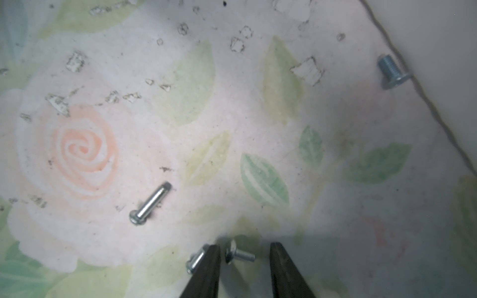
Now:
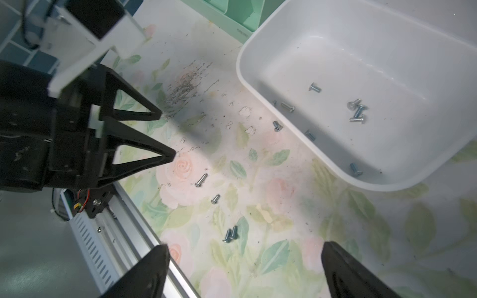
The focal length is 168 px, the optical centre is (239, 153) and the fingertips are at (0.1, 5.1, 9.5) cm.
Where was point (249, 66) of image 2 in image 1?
out of view
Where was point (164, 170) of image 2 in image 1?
[14, 156]
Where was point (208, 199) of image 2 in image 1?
[175, 255]
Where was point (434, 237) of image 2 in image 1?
out of view
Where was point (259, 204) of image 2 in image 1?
[317, 276]
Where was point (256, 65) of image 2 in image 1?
out of view
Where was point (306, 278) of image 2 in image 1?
out of view
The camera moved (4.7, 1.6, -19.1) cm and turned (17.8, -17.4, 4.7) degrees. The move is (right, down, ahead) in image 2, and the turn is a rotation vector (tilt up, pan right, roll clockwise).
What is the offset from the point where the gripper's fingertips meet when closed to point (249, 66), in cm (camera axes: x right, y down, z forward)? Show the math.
Same point in image 1: out of view, so can't triangulate
Estimated depth ≈ 26.9 cm
Right of the camera ≈ 1.7 cm
Down from the camera ≈ -13.0 cm
From the fingertips = (right, down, depth) - fingertips = (1.7, -13.0, 26.9) - (0.1, 5.1, 9.5) = (1.6, -18.1, 17.4) cm
Between the fingers? no
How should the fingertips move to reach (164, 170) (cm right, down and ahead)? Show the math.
Same point in image 1: (14, 156)
Lens distortion: small
Without the rotation = (14, 156) rotated by (-17.8, 17.4, -4.7) degrees = (112, 215)
Disparity in x = 112 - 164 = -52 px
Pixels from centre = 112 - 239 = -127 px
Depth = (focal length · move right - pixels from centre · move ahead) / disparity = (168 · 4.7 - (-127) · (-19.1)) / (-52) = (789.6 - 2425.7) / (-52) = -1636.1 / (-52) = 31.5 cm
Right of the camera ≈ -14.2 cm
Down from the camera ≈ 3.0 cm
From the fingertips = (right, down, depth) - fingertips = (-14.2, 3.0, 31.5) - (0.1, 5.1, 9.5) = (-14.3, -2.1, 22.0) cm
Between the fingers? no
